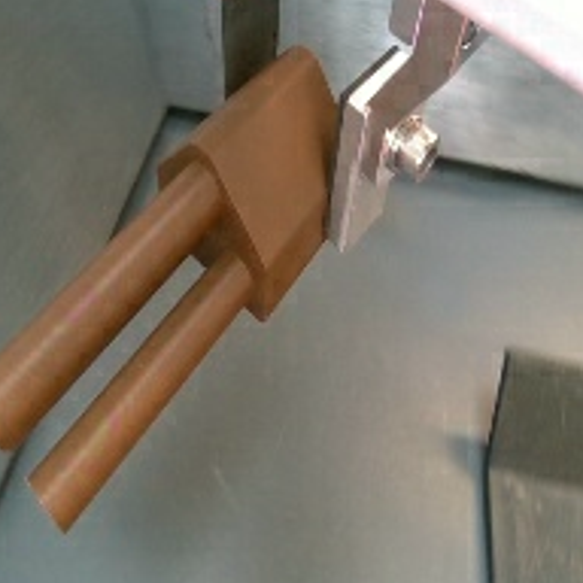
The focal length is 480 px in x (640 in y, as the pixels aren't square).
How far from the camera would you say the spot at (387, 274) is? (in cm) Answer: around 27.1 centimeters
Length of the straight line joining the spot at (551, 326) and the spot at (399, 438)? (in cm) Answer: around 10.1 centimeters
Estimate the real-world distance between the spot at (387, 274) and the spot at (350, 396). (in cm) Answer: around 6.3 centimeters
